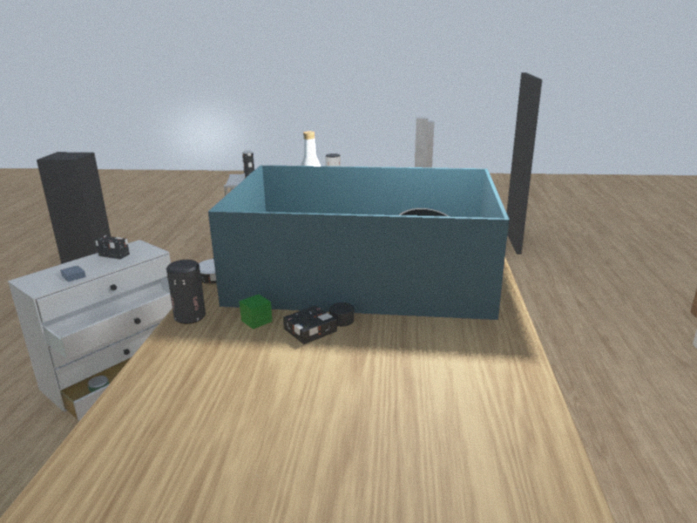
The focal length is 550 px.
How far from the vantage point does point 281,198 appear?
151.7cm

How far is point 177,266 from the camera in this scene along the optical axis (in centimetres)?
112.1

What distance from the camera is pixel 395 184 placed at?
4.797 ft

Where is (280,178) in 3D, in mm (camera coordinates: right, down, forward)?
(-185, -225, 1495)

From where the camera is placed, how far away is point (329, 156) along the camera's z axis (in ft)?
8.632

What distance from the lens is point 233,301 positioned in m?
1.208

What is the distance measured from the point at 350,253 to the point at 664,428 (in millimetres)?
1755

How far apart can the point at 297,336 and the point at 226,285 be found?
22.0 cm

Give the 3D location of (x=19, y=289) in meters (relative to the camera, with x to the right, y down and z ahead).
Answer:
(-1.300, 0.112, 2.185)

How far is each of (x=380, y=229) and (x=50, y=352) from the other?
67.80 inches

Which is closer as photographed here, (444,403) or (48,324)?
(444,403)

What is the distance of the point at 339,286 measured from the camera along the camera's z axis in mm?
1161

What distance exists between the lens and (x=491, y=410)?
883 millimetres

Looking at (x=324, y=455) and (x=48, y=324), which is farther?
(x=48, y=324)

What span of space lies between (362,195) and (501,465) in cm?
86.8

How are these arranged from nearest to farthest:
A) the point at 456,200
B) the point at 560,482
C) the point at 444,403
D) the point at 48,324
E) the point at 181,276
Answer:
1. the point at 560,482
2. the point at 444,403
3. the point at 181,276
4. the point at 456,200
5. the point at 48,324

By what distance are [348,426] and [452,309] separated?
0.400 meters

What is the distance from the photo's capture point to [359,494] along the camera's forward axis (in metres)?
0.729

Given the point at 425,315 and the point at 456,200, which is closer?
the point at 425,315

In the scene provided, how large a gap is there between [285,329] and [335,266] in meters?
0.166

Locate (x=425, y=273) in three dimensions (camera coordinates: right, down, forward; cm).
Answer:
(15.7, 2.4, 112.5)

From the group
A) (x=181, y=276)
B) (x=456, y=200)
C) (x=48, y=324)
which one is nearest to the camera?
(x=181, y=276)

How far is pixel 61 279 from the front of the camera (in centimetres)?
226.3
